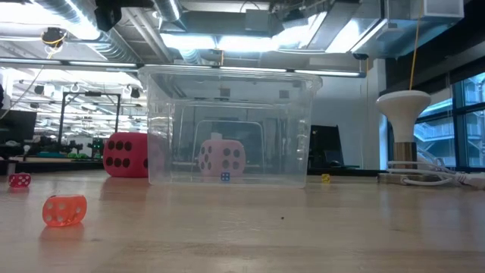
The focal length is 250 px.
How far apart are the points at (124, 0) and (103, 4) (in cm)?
4.7
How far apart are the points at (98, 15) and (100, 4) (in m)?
0.019
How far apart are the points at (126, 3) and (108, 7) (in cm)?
3.2
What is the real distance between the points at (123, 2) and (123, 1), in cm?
0.3
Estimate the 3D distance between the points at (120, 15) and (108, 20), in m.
0.030
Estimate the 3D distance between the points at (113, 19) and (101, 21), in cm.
3.7
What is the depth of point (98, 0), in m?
0.413
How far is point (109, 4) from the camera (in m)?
0.409
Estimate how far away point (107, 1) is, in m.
0.405
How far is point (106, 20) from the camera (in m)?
0.439
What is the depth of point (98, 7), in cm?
43.5
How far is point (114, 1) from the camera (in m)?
0.407
